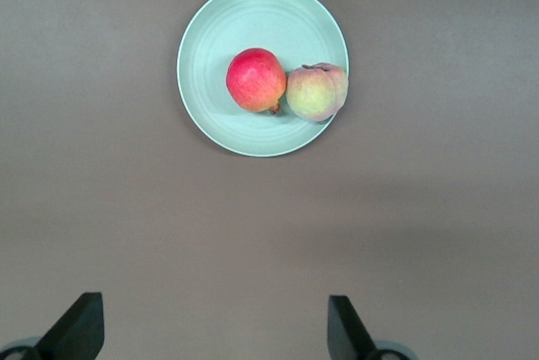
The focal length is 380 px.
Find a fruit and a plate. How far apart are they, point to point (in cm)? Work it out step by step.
Fruit: pixel (256, 75), depth ≈ 46.5 cm
Plate: pixel (273, 16), depth ≈ 51.1 cm
Offset in the image plane ≈ 9.4 cm
Depth offset = 51.1 - 46.5 = 4.6 cm
Total distance = √(offset in the image plane² + depth offset²) = √(9.4² + 4.6²) = 10.5 cm
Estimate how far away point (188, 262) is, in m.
0.575
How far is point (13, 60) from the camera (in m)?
0.526
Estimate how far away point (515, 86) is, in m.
0.528
